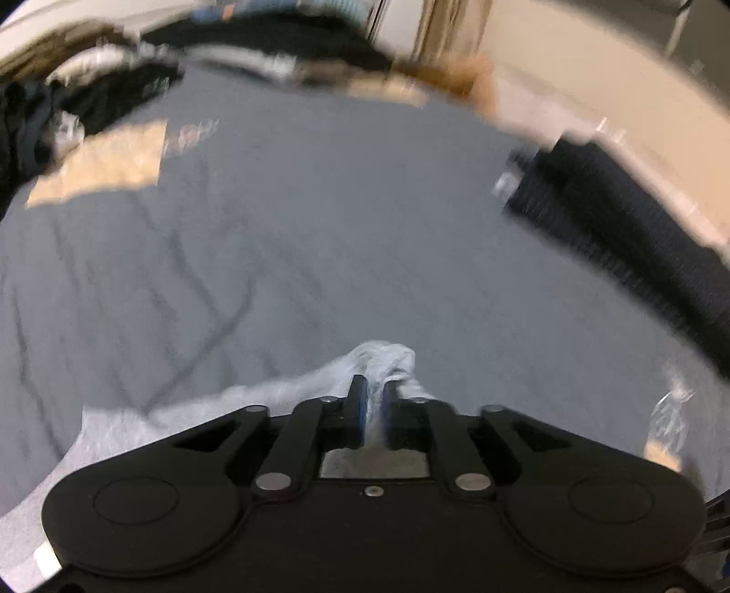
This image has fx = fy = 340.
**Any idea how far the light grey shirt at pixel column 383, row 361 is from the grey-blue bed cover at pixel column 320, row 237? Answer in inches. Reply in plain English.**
In the real scene, the light grey shirt at pixel column 383, row 361 and the grey-blue bed cover at pixel column 320, row 237 are separated by 4.3 in, point to point.

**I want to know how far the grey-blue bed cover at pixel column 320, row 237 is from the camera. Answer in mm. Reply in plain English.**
Along the camera's viewing axis, the grey-blue bed cover at pixel column 320, row 237 is 242 mm out.

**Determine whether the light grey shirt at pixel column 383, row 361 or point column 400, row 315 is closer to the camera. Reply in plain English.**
For the light grey shirt at pixel column 383, row 361 versus point column 400, row 315, closer to the camera is the light grey shirt at pixel column 383, row 361.

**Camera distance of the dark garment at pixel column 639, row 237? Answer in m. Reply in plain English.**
The camera sees the dark garment at pixel column 639, row 237 at a depth of 0.300 m.

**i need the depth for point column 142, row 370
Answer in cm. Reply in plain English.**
From where the picture was taken, point column 142, row 370 is about 14.8 cm away.

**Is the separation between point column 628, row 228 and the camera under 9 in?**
No

